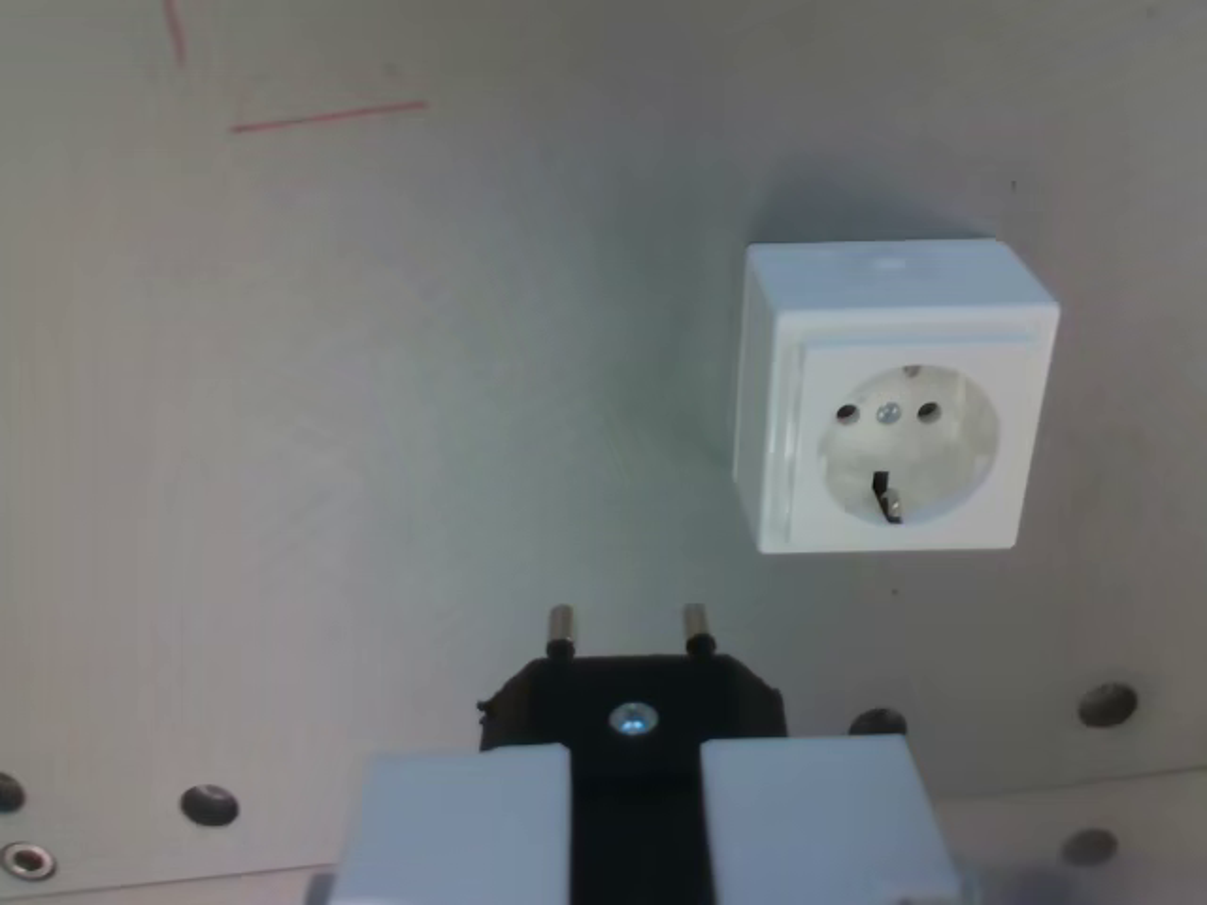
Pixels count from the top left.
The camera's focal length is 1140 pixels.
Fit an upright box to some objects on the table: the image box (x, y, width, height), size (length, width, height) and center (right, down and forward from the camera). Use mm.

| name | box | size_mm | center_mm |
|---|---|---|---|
| white power socket | [734, 239, 324, 313] | [62, 61, 52] | [65, -16, 275] |

